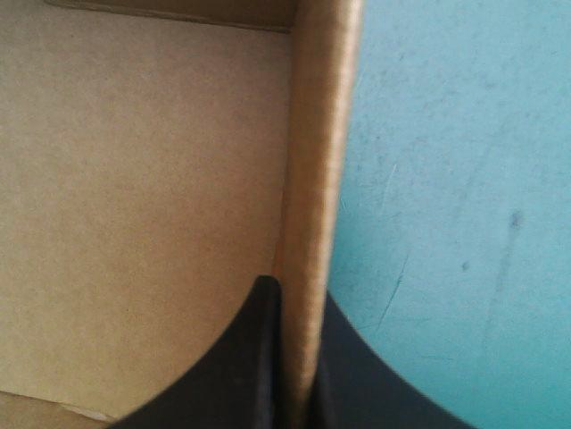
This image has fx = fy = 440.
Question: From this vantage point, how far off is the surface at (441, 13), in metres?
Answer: 0.252 metres.

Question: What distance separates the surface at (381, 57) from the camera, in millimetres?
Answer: Depth: 253 millimetres.

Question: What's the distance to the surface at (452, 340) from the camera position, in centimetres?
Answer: About 25.2 centimetres from the camera.

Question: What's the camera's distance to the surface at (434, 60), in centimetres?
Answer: Its depth is about 25.2 centimetres.

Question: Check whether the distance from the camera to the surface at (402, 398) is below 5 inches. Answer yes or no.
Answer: Yes

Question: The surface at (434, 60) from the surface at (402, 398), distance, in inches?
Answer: Roughly 8.8 inches.

